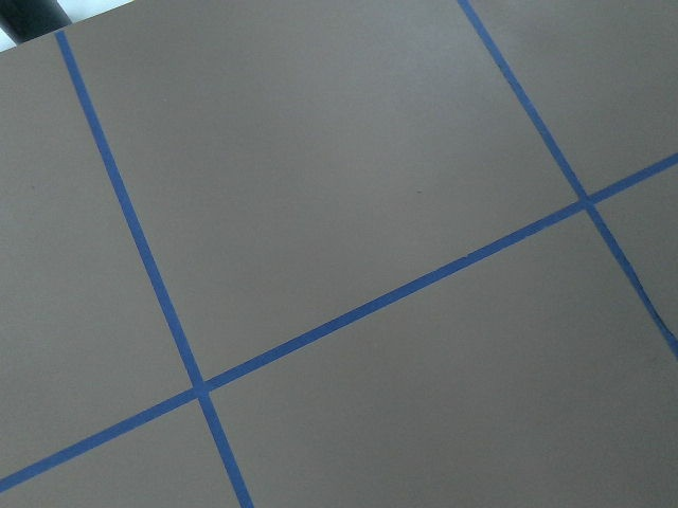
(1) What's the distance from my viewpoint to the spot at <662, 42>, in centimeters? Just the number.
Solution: 52.2
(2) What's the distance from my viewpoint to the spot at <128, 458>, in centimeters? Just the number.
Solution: 41.7
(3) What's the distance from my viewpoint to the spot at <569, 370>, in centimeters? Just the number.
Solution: 44.3
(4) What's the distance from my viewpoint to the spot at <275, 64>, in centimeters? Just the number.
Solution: 50.4
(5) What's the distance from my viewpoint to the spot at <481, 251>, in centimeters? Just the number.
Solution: 46.6
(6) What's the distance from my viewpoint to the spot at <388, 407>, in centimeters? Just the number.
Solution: 43.2
